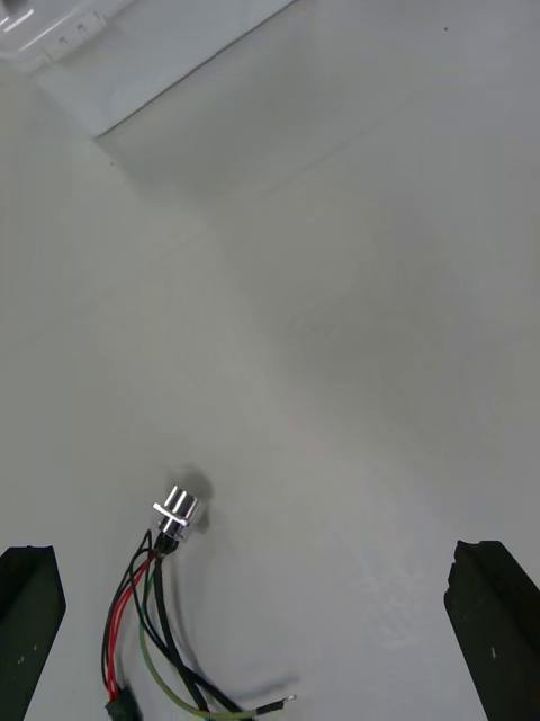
Report the depth value at the spot at pixel [195, 36]. Answer in a sentence.

The spot at pixel [195, 36] appears at a camera distance of 0.344 meters.

If I'm looking through this camera, how far away is the spot at pixel [51, 156]? Answer in a sentence.

The range from the camera to the spot at pixel [51, 156] is 0.397 meters.

am i right that the spot at pixel [181, 245] is further from camera than the spot at pixel [433, 294]
True or false?

true

Quick one: depth of the spot at pixel [489, 98]? Answer in a sentence.

In camera coordinates, the spot at pixel [489, 98] has a depth of 0.312 meters.

Is the spot at pixel [272, 420] out past 0.2 meters from the camera? True or false?

true

The spot at pixel [195, 36] is how far from the spot at pixel [433, 294]? Answer in a sentence.

The spot at pixel [433, 294] and the spot at pixel [195, 36] sit about 0.274 meters from each other.

Compute the norm of the vector from the spot at pixel [20, 33] to the spot at pixel [489, 98]. Answer in a sentence.

Measured in 3D, the distance from the spot at pixel [20, 33] to the spot at pixel [489, 98] is 0.320 meters.

Can you estimate how far the spot at pixel [272, 420] is from the spot at pixel [51, 156]? Answer in a sentence.

Taking depth into account, the spot at pixel [51, 156] and the spot at pixel [272, 420] are 0.315 meters apart.

